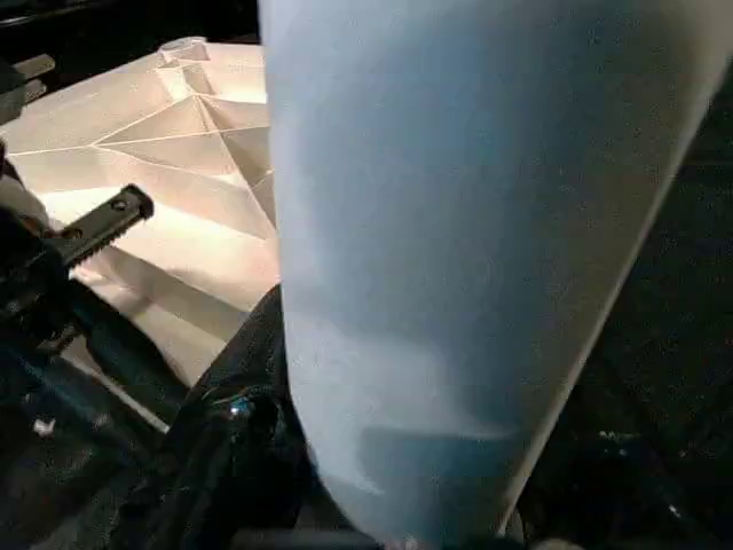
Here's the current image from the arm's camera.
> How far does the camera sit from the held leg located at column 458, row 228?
4.5 centimeters
